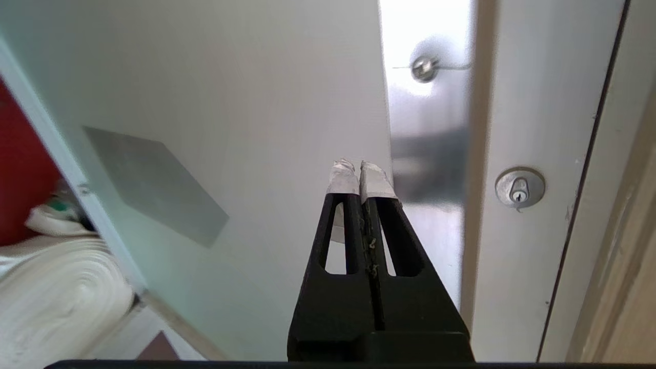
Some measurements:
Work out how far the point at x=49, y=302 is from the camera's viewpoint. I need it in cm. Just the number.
53
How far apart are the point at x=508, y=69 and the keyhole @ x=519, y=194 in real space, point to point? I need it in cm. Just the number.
13
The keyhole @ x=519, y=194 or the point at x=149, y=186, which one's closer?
keyhole @ x=519, y=194
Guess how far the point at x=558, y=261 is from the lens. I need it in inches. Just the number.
15
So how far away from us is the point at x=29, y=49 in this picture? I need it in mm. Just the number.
420
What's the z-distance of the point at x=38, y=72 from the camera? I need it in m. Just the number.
0.43
